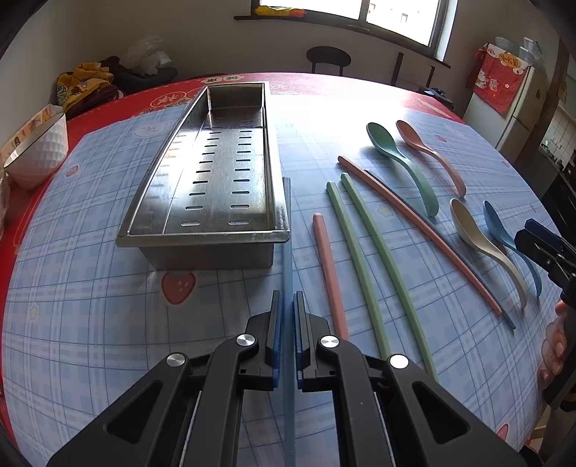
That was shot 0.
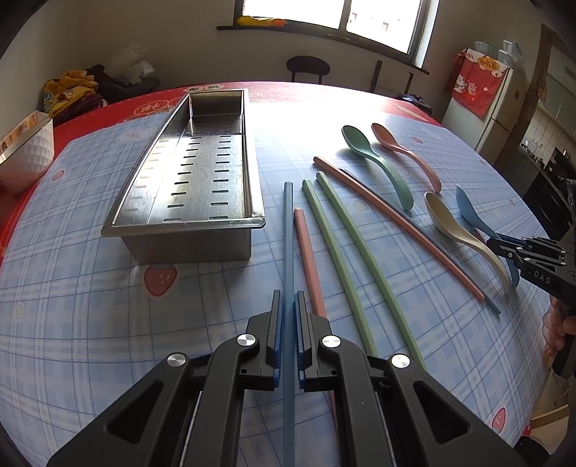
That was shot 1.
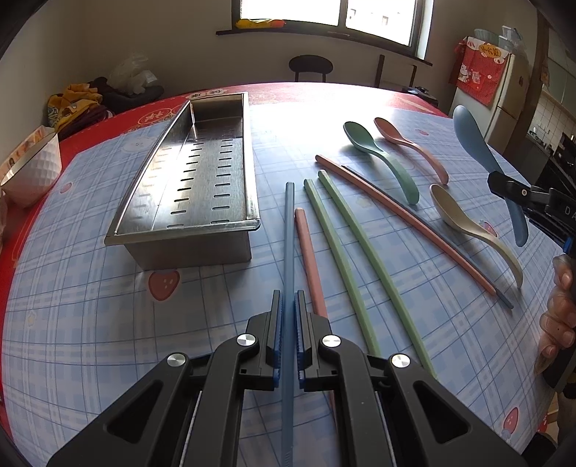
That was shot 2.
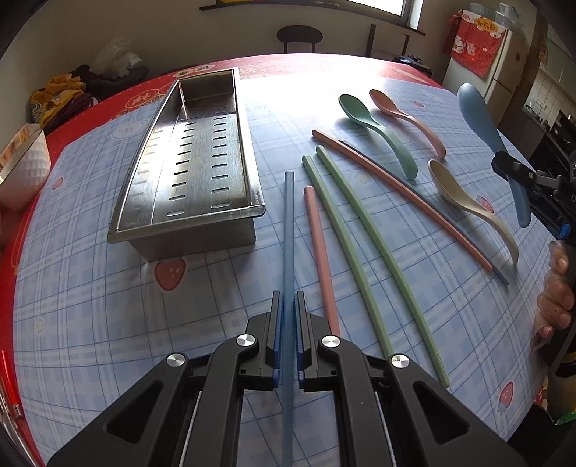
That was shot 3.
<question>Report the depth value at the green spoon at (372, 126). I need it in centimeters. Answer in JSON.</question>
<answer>{"value_cm": 21.8}</answer>
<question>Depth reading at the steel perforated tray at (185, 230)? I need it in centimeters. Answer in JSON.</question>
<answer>{"value_cm": 11.8}</answer>
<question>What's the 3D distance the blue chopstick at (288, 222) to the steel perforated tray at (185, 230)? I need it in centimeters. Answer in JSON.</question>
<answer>{"value_cm": 7.2}</answer>
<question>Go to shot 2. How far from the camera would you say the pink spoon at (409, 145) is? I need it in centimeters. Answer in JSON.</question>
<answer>{"value_cm": 25.8}</answer>
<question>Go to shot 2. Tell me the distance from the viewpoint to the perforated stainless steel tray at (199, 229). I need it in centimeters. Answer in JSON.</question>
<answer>{"value_cm": 11.1}</answer>
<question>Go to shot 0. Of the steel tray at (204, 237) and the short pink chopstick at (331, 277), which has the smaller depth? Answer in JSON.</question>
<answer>{"value": "steel tray"}</answer>
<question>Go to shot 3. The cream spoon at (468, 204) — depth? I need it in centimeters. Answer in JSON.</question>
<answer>{"value_cm": 16.9}</answer>
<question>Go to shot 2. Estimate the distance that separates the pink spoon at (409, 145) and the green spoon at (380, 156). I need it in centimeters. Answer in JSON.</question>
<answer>{"value_cm": 8.0}</answer>
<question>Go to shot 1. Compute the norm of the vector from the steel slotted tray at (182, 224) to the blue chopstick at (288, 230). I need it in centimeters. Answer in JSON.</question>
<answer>{"value_cm": 8.1}</answer>
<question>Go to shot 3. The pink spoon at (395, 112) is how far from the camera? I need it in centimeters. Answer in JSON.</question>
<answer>{"value_cm": 25.6}</answer>
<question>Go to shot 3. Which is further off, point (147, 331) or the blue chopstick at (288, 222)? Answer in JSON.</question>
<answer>{"value": "blue chopstick at (288, 222)"}</answer>
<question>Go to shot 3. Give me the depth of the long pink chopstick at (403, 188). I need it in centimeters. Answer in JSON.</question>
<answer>{"value_cm": 18.0}</answer>
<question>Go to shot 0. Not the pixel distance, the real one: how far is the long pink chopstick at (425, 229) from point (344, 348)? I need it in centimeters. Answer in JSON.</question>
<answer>{"value_cm": 14.8}</answer>
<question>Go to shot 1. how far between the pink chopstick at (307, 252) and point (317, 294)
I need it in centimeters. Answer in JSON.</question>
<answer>{"value_cm": 3.2}</answer>
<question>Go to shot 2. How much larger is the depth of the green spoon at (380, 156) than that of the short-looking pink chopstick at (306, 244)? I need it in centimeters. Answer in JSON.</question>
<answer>{"value_cm": 6.8}</answer>
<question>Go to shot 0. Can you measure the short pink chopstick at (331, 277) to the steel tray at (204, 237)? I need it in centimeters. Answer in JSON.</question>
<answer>{"value_cm": 8.0}</answer>
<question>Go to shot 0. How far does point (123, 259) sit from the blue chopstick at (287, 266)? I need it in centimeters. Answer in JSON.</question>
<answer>{"value_cm": 12.1}</answer>
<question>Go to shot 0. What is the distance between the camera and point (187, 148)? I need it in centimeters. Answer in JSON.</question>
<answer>{"value_cm": 20.9}</answer>
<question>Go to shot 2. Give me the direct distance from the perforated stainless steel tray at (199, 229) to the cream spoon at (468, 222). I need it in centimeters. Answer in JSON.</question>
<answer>{"value_cm": 23.1}</answer>
